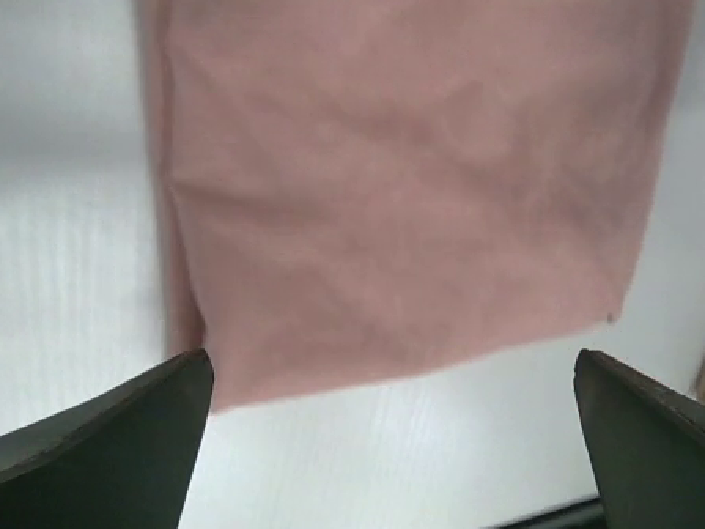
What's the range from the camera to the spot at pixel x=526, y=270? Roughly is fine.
Approximately 304 mm.
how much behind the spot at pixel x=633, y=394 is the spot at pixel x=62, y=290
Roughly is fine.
96 mm behind.
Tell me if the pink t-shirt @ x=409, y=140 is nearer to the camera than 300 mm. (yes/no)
Yes
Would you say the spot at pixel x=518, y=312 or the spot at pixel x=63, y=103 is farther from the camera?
The spot at pixel x=518, y=312 is the more distant one.
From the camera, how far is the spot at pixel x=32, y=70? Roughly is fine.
It's about 175 mm away.
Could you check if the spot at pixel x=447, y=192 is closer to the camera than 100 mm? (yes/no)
No
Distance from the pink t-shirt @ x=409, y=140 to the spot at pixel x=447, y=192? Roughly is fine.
Roughly 32 mm in a straight line.
